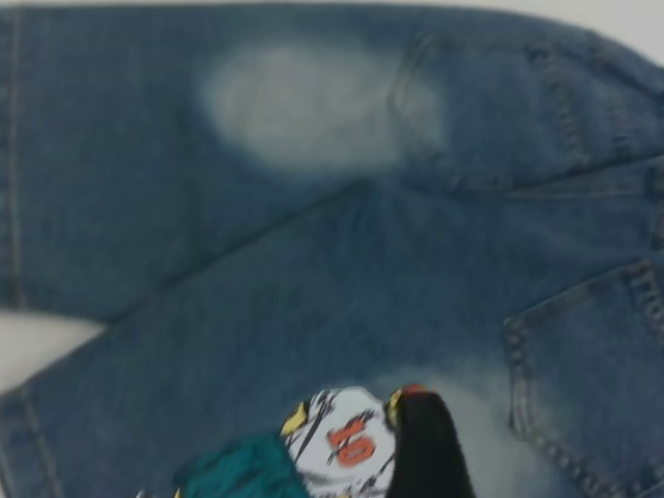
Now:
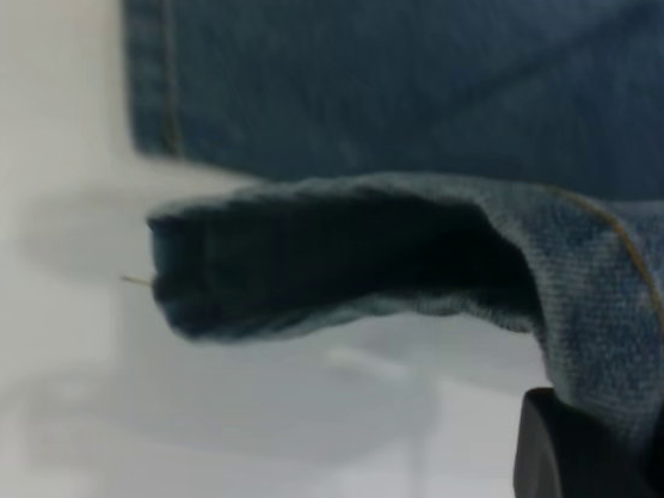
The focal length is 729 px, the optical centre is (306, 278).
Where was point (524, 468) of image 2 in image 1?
on the gripper
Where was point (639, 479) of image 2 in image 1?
on the gripper
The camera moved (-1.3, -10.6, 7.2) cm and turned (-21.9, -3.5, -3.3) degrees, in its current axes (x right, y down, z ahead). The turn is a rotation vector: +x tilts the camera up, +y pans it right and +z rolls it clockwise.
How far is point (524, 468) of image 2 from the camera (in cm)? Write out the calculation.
In image 1: it moves with the camera, so can't triangulate
Depth: about 12.5 cm
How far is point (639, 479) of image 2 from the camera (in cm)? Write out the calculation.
In image 1: it moves with the camera, so can't triangulate
Depth: about 9.8 cm
